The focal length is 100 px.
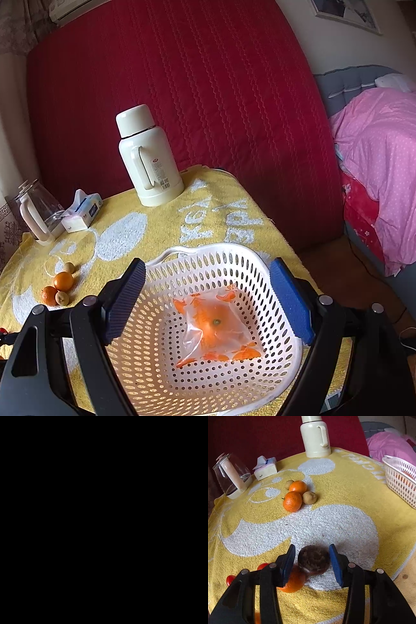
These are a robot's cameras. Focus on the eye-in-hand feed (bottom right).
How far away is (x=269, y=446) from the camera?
23.97 inches

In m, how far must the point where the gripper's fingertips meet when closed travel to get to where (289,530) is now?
0.059

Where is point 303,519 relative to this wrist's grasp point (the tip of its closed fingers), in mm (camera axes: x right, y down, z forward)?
(-14, -38, 48)

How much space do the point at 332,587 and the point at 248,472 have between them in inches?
19.76

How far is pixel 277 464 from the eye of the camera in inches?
16.05

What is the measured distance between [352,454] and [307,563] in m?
0.478

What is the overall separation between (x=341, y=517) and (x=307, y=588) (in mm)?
125

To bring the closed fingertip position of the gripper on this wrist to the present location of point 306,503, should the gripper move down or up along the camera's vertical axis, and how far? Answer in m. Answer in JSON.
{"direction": "up", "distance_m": 0.069}

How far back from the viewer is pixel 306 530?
0.163 metres

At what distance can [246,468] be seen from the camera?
33.1 cm

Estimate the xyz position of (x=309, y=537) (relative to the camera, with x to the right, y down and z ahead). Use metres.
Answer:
(-0.004, 0.027, 0.154)

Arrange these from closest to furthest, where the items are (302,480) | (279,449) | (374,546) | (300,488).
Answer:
(374,546) < (300,488) < (302,480) < (279,449)

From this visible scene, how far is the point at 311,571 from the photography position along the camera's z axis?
0.318 ft

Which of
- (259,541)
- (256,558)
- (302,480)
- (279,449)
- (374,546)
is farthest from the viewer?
(279,449)

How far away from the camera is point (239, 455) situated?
55.4 cm

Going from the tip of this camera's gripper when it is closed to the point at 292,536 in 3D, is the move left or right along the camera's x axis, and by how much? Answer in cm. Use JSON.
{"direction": "left", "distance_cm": 3.3}

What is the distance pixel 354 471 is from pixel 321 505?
0.175 meters

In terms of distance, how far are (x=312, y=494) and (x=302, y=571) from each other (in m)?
0.136

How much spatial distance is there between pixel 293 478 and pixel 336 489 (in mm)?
142

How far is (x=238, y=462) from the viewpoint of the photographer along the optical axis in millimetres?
276

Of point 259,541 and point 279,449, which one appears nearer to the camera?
point 259,541

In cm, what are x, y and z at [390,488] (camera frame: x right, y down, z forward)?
(20.2, -8.2, 18.6)

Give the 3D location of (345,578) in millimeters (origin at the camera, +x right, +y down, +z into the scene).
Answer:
(26, 46, 63)

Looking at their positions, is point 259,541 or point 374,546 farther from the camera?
point 259,541

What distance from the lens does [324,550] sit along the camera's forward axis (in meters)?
0.111

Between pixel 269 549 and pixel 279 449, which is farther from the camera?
pixel 279 449

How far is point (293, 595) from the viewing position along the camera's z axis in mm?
98
